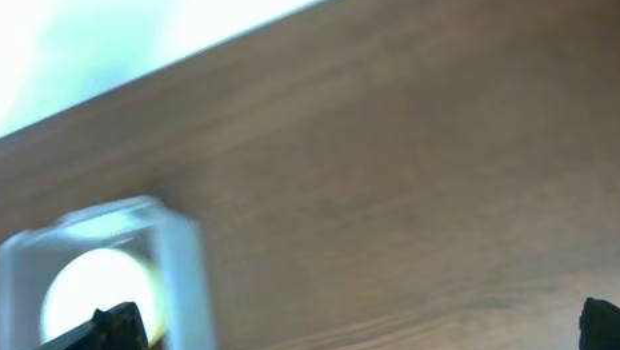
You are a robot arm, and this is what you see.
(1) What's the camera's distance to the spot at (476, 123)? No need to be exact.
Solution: approx. 459mm
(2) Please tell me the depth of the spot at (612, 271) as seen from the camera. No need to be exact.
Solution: approx. 387mm
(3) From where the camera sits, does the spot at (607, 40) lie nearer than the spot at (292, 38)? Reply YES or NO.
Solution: YES
